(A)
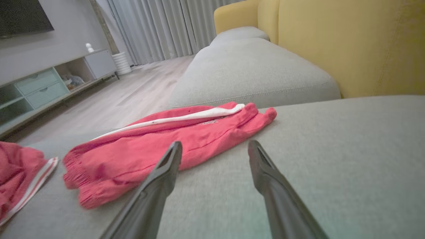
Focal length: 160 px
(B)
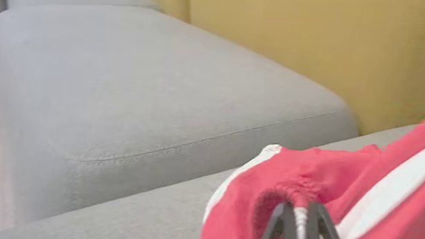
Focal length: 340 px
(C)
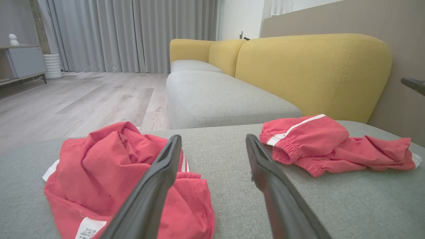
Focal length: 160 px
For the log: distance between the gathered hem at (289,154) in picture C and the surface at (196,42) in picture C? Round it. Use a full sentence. The Euclidean distance from the gathered hem at (289,154) in picture C to the surface at (196,42) in picture C measures 2.8 m.
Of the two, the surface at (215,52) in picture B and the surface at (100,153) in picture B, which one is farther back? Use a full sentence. Ranking the surface at (215,52) in picture B and the surface at (100,153) in picture B by depth, the farther comes out as the surface at (215,52) in picture B.
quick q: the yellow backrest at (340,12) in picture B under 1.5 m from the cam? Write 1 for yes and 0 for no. 1
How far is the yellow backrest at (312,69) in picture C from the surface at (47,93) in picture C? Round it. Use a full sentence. Measured point to point, the yellow backrest at (312,69) in picture C and the surface at (47,93) in picture C are 2.5 m apart.
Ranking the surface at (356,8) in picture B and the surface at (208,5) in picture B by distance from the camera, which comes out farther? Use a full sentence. As for the surface at (356,8) in picture B and the surface at (208,5) in picture B, the farther away is the surface at (208,5) in picture B.
